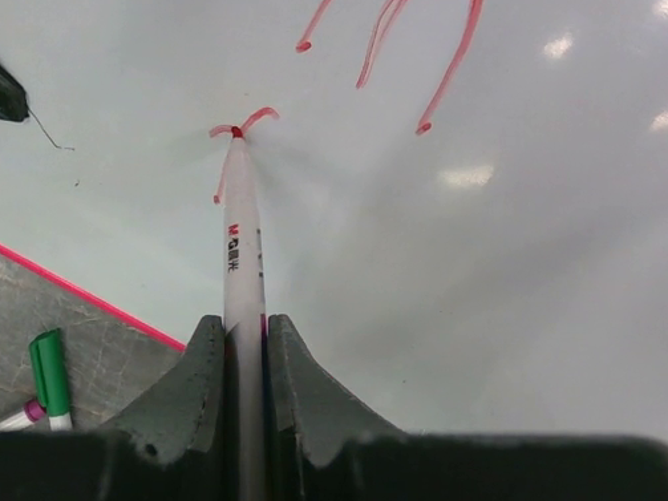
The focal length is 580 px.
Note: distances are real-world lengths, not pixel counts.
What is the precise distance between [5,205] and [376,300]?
0.524 feet

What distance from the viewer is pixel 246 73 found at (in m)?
0.17

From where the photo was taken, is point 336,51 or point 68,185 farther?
point 68,185

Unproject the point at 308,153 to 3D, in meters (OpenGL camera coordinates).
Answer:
(-0.008, 0.030, -0.181)

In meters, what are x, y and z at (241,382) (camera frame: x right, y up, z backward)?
(-0.016, -0.023, -0.098)

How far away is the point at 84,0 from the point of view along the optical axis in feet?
0.53

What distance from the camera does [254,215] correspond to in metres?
0.16

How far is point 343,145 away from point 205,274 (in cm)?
8.6

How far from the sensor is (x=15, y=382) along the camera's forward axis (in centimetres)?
26.9

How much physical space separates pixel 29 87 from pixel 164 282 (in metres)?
0.09

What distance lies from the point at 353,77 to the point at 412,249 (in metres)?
0.06

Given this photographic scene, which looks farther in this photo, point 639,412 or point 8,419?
point 8,419

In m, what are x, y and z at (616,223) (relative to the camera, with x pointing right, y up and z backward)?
(0.079, 0.007, -0.174)

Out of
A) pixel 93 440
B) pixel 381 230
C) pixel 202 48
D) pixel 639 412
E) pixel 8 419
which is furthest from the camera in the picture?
pixel 8 419

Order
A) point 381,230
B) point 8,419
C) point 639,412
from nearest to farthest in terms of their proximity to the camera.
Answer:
point 381,230 < point 639,412 < point 8,419

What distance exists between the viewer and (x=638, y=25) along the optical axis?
14.0 cm

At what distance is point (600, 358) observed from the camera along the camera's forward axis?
0.686ft

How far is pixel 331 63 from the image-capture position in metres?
0.16

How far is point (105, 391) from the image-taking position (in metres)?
0.28

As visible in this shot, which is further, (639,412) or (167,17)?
(639,412)

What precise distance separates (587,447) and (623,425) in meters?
0.22

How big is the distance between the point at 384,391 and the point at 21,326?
0.588 feet

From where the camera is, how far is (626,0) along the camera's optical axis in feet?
0.45
